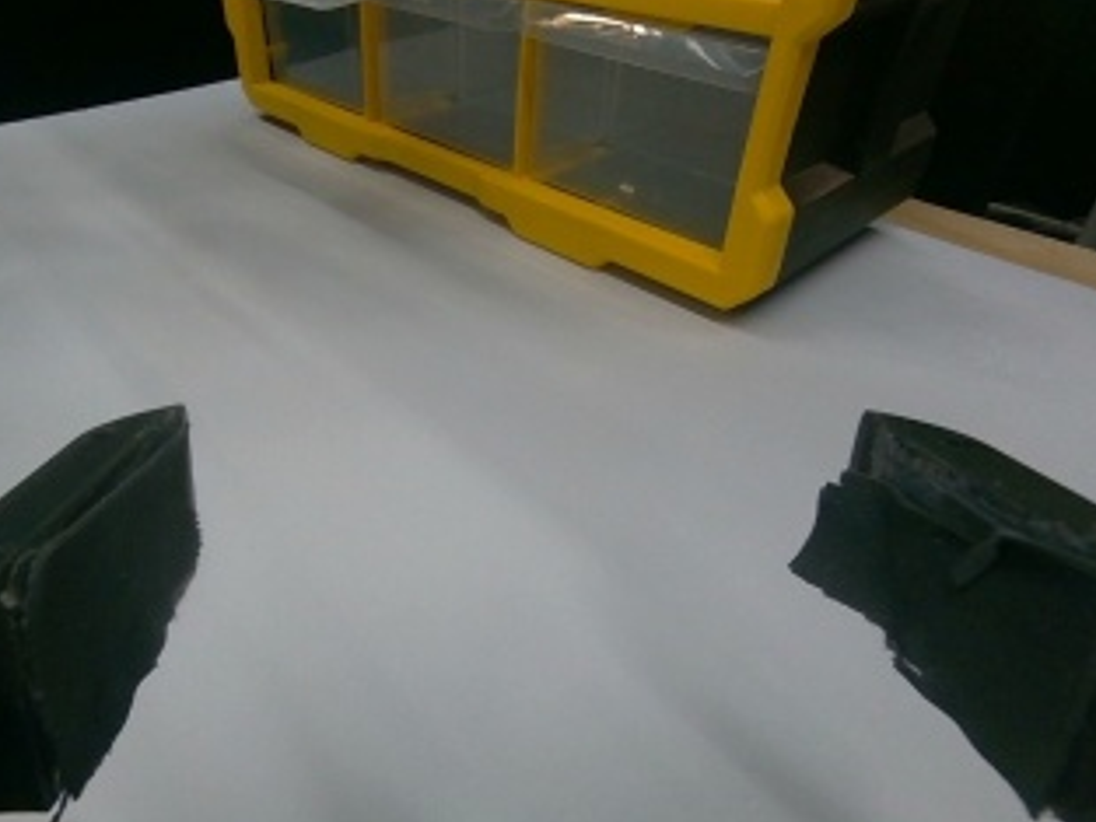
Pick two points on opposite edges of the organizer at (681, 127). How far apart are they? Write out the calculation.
True span ≈ 32.4 cm
Edge pixels: (323, 146), (929, 146)
Span in pixels = 929 - 323 = 606 px
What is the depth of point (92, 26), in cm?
77.2
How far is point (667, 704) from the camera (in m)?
0.180
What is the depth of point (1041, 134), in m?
1.415
